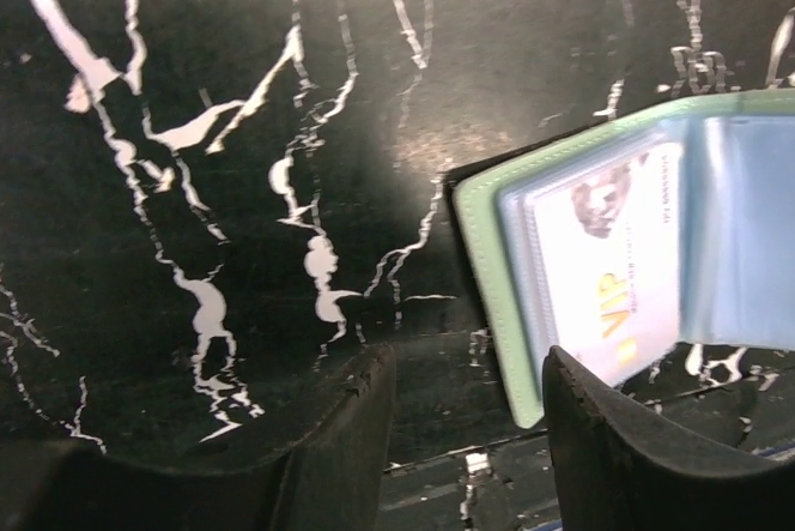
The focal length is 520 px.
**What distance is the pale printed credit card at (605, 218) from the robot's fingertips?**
66 millimeters

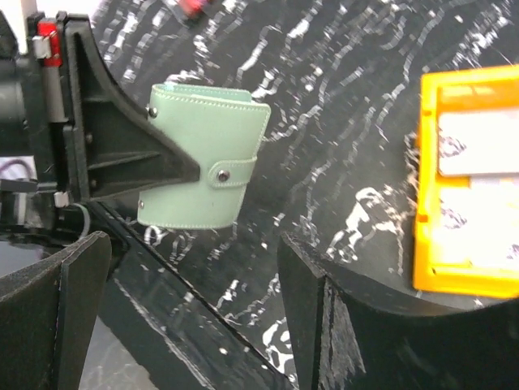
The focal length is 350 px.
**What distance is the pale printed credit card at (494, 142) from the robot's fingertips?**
312 millimeters

